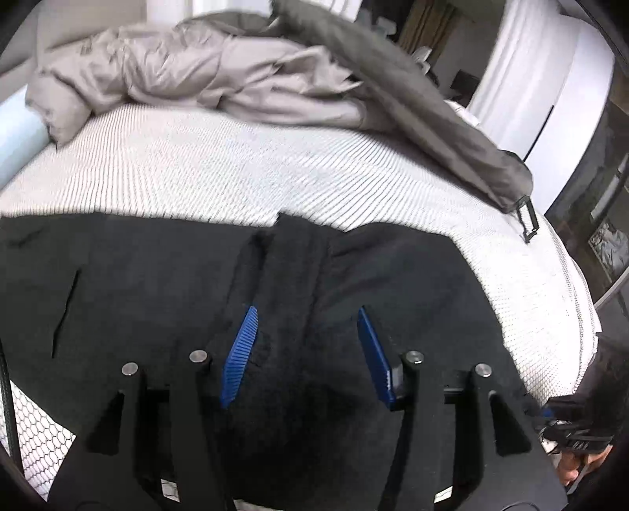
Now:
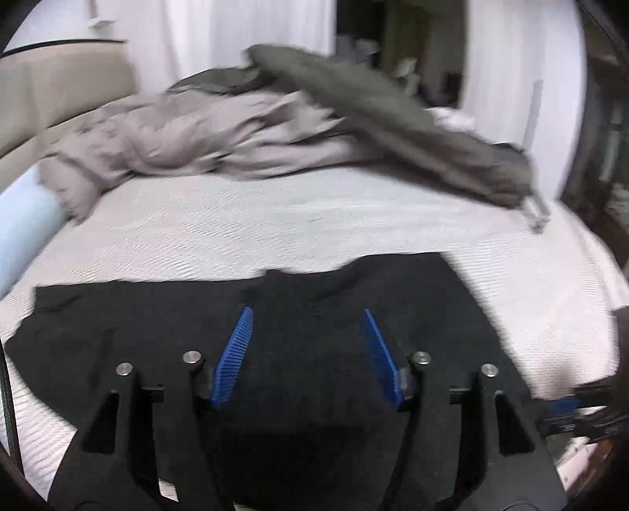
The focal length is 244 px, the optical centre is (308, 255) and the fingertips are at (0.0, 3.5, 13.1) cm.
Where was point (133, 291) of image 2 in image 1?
[115, 227]
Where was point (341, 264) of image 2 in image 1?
[347, 225]
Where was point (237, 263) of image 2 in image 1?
[238, 207]
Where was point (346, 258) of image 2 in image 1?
[352, 220]
